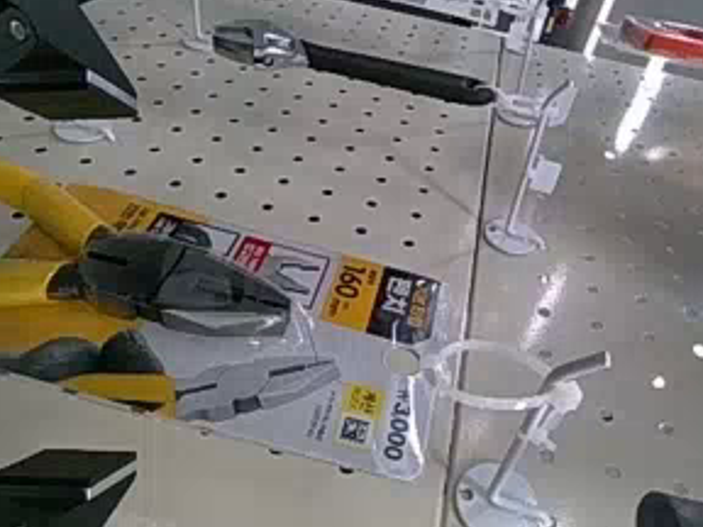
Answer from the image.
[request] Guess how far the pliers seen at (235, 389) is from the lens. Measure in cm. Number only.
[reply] 13.9
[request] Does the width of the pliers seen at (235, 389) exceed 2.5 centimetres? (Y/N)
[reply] N
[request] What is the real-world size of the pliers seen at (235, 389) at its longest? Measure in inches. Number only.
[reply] 1.7
